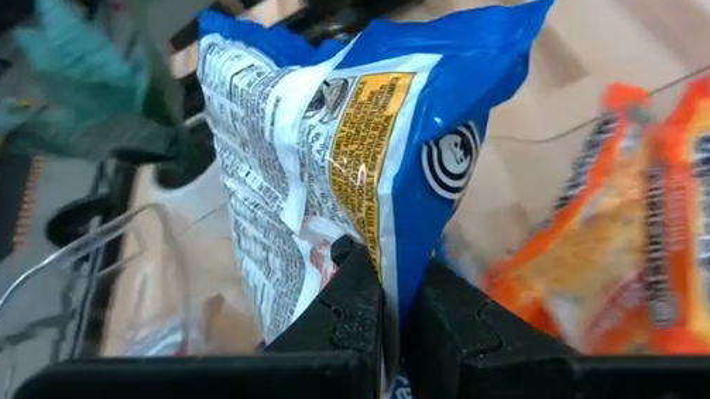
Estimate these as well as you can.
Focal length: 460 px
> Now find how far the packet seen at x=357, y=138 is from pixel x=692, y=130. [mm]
roughly 193 mm
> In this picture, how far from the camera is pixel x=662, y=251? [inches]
Close to 7.5 in.
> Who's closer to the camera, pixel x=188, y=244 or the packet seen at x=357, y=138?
I'd say the packet seen at x=357, y=138.
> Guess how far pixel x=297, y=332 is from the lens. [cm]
6.4 cm.
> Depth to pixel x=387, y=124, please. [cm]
It's about 8.3 cm away.
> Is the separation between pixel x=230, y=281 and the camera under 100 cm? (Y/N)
Y
